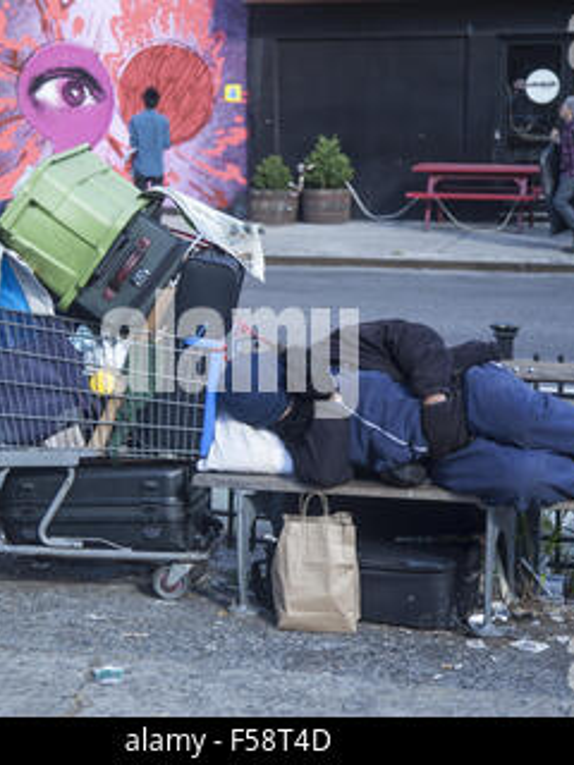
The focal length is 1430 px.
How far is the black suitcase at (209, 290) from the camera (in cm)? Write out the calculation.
Opposite edges: (226, 254), (226, 332)
Physical size: about 31.3 cm
Apparent size = 332 - 254 = 78 px
Depth = focal length * physical size / apparent size = 1430 * 31.3 / 78 = 573.8 cm
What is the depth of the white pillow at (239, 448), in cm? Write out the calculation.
Opposite edges: (198, 464), (293, 468)
Physical size: about 37.1 cm
Apparent size = sqrt((293 - 198)^2 + (468 - 464)^2) = 95 px
Depth = focal length * physical size / apparent size = 1430 * 37.1 / 95 = 558.5 cm
